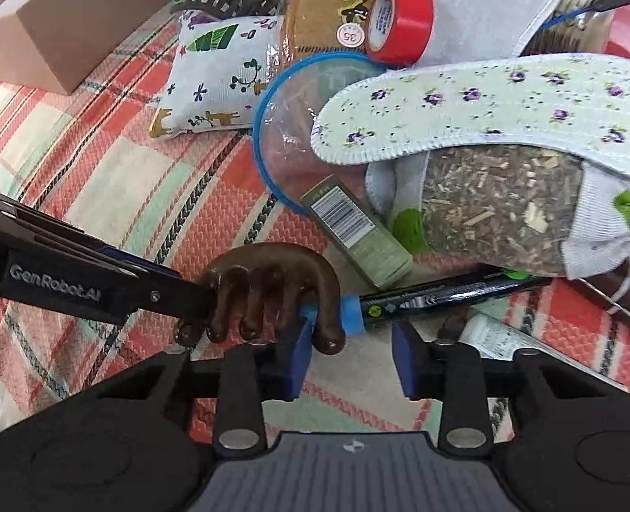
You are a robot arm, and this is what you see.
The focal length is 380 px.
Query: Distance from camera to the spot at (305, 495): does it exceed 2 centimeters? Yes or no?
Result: Yes.
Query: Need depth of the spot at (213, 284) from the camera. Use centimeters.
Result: 19.5 centimeters.
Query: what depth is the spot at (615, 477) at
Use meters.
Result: 0.037 meters.
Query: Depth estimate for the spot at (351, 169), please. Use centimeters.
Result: 21.2 centimeters.
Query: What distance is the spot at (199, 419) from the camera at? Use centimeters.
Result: 17.7 centimeters.
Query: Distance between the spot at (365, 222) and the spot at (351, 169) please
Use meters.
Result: 0.044 meters.
